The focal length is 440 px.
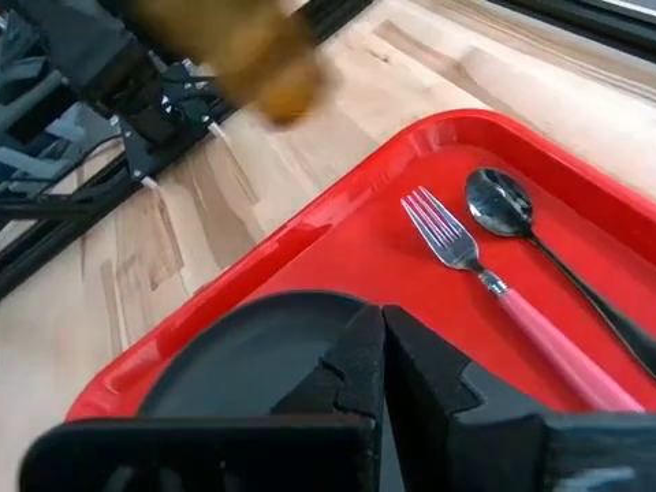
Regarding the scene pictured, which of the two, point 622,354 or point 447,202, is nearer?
point 622,354

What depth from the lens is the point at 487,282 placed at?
0.934 ft

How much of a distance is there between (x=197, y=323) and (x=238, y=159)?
0.682 ft

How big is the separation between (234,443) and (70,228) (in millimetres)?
630

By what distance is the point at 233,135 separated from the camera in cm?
54.1

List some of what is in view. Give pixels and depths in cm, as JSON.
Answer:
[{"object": "fork", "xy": [502, 294], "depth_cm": 27.4}, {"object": "spoon", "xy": [569, 279], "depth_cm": 26.6}]

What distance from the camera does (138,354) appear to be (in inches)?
15.02

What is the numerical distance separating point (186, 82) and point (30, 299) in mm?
335

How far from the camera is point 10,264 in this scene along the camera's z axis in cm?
59.6

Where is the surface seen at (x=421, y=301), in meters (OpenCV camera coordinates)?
(0.065, 0.038, 0.306)

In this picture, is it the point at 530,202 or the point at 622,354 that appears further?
the point at 530,202

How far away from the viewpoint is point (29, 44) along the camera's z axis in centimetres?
84.8

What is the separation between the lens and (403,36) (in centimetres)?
48.6

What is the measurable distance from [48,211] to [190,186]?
7.31 inches

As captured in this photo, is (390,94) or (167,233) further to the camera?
(167,233)

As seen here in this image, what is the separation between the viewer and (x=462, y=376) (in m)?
0.068

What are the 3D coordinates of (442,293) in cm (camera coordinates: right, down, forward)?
(7.9, 3.2, 30.2)

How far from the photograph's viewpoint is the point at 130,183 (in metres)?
0.568
